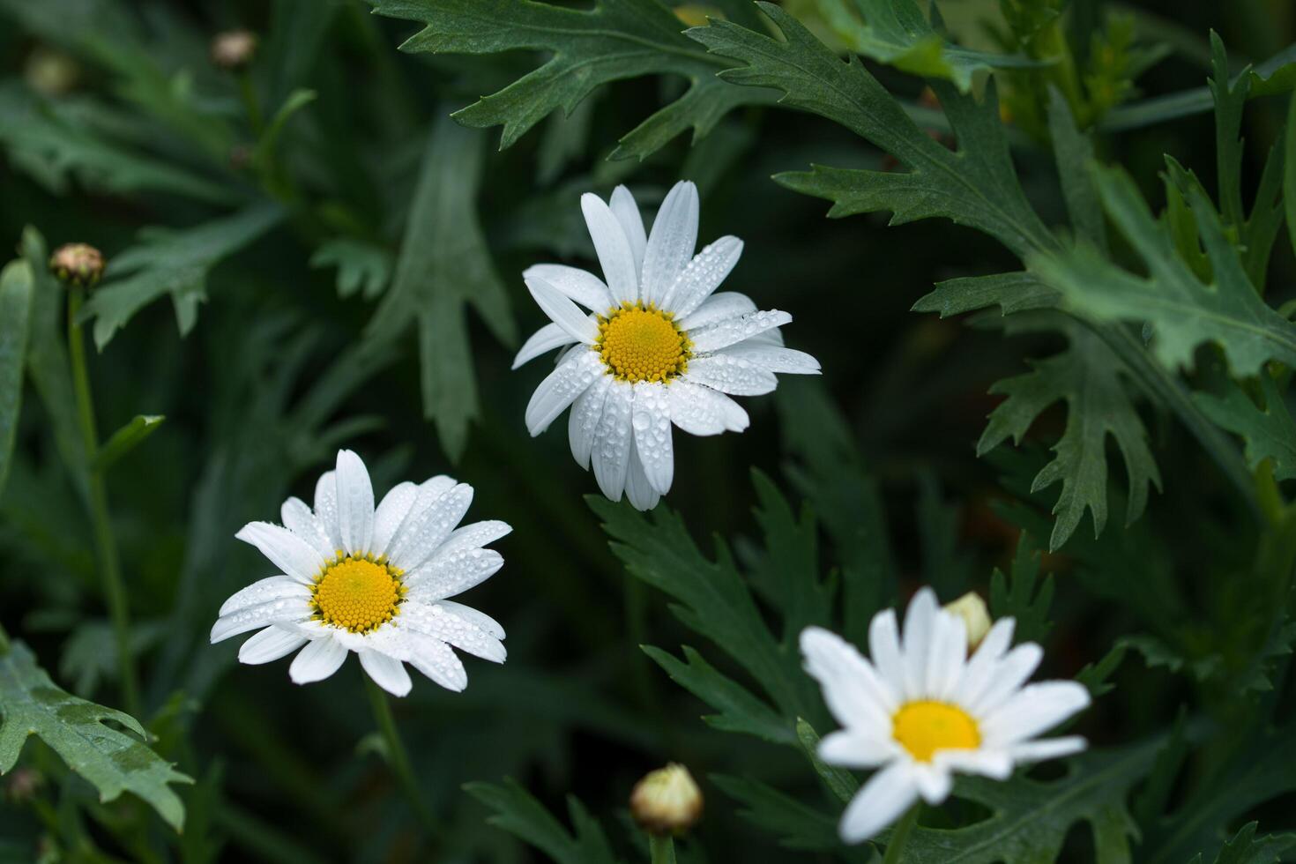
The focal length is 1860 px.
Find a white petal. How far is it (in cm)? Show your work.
Position in the image: (670, 242)
Edge pixels: (652, 302), (688, 182)
Apparent size = √((688 - 652)² + (302 - 182)²) = 125 px
Physical size ≈ 1.8 cm
Distance = focal length · physical size / apparent size = 1860 · 1.8 / 125 = 26.8 cm
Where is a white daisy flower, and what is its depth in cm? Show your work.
Position in the image: (648, 345)
Edge pixels: (630, 500), (677, 184)
Apparent size = √((677 - 630)² + (500 - 184)²) = 319 px
Physical size ≈ 4.4 cm
Distance = focal length · physical size / apparent size = 1860 · 4.4 / 319 = 25.7 cm
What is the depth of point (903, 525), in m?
0.42
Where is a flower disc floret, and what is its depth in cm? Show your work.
Position in the image: (642, 344)
Edge pixels: (599, 329), (687, 361)
Apparent size = √((687 - 599)² + (361 - 329)²) = 94 px
Physical size ≈ 1.3 cm
Distance = focal length · physical size / apparent size = 1860 · 1.3 / 94 = 25.7 cm
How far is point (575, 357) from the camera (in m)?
0.26
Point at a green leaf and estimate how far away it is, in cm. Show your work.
Position in the image: (446, 283)
Edge pixels: (446, 119), (446, 453)
Apparent size = 453 - 119 = 334 px
Physical size ≈ 6.0 cm
Distance = focal length · physical size / apparent size = 1860 · 6.0 / 334 = 33.4 cm
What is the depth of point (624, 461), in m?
0.26
